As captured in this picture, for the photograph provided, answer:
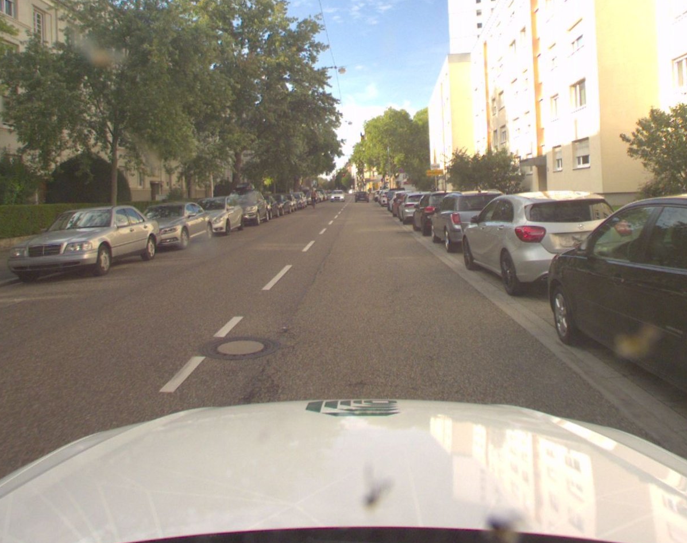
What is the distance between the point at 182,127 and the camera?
897 inches

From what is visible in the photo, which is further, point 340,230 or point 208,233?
point 340,230

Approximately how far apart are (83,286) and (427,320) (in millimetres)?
6195

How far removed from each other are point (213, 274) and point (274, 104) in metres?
42.0

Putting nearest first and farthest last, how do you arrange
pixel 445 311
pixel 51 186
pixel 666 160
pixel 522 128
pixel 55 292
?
pixel 445 311 < pixel 55 292 < pixel 666 160 < pixel 51 186 < pixel 522 128

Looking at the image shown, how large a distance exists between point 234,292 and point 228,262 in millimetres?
3894

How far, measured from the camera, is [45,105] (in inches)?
802

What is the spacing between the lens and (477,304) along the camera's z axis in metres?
7.51

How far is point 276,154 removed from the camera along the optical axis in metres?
62.9

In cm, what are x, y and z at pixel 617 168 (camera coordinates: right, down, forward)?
(1166, -437, 2333)

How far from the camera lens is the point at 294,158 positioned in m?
64.7

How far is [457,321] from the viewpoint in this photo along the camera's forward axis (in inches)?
256

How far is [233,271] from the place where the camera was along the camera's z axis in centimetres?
1094

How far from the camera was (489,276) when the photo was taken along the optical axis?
976 centimetres

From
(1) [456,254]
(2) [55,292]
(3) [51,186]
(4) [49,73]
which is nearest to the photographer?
(2) [55,292]

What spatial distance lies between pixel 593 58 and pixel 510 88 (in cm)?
1726

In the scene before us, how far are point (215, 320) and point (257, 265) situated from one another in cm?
513

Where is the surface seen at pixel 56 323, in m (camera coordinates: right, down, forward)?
(-3.37, 0.57, 6.70)

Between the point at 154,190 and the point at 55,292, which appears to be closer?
the point at 55,292

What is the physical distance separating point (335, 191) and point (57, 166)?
164 feet

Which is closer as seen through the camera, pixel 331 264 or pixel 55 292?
pixel 55 292

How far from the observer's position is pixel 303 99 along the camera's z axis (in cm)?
4638

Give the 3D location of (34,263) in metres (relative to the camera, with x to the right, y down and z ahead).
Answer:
(-5.92, -0.18, 10.75)
